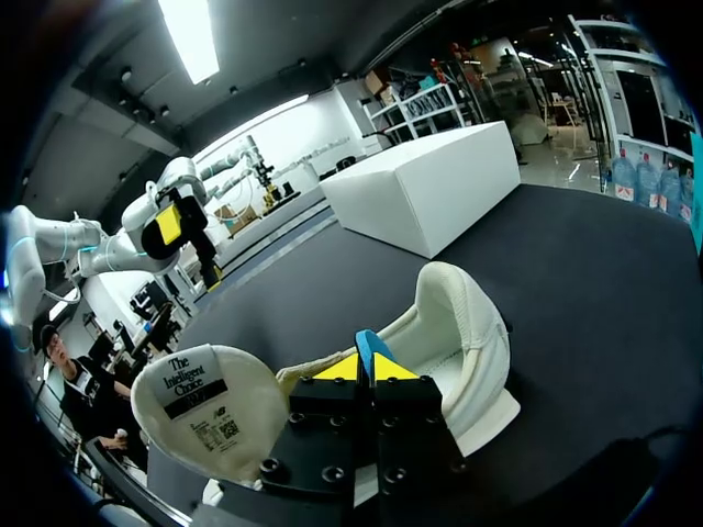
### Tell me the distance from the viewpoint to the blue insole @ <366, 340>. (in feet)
0.4 ft

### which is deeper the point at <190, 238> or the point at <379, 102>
the point at <379, 102>

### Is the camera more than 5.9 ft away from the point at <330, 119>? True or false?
true

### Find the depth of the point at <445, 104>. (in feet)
8.2 ft

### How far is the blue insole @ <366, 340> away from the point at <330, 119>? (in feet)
16.6 ft

